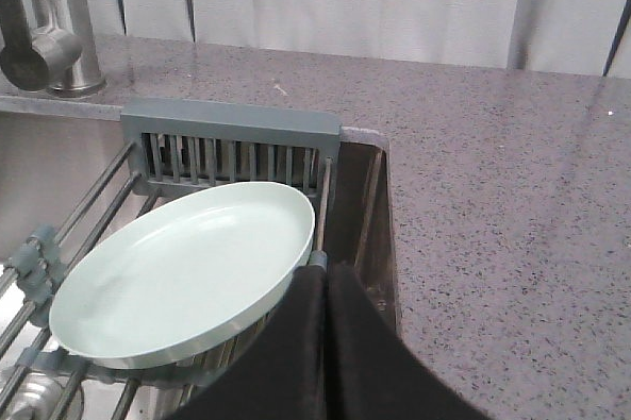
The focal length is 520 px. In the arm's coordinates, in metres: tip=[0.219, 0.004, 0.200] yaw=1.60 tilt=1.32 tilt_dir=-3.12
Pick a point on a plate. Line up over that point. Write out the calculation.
Plate: pixel (188, 274)
Where the gripper would land: below the picture
Gap right in the picture ≈ -0.087 m
Gap up in the picture ≈ 0.187 m
Picture right, in the arm's axes = (cos(yaw), sin(yaw)) = (cos(1.60), sin(1.60)) = (-0.029, 1.000)
Picture up, in the arm's axes = (-sin(yaw), cos(yaw)) = (-1.000, -0.029)
Move = gap right · picture right + gap up · picture up = -0.087 · (-0.029, 1.000) + 0.187 · (-1.000, -0.029) = (-0.184, -0.092) m
New position = tip + move = (0.219, 0.004) + (-0.184, -0.092) = (0.035, -0.088) m
Distance to move = √((-0.184)² + (-0.092)²) = 0.206 m
Lined up already (within 0.02 m)? 0.206 ≥ 0.02, so no
